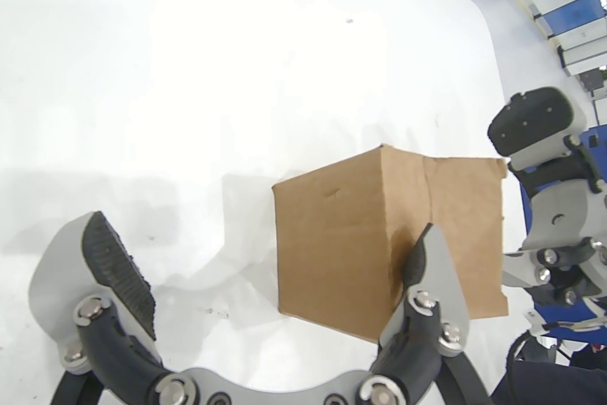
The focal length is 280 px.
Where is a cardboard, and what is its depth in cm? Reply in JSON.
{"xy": [350, 220], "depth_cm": 12.4}
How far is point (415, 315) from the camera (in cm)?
7.7
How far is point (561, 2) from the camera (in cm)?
361.6
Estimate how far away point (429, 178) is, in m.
0.12
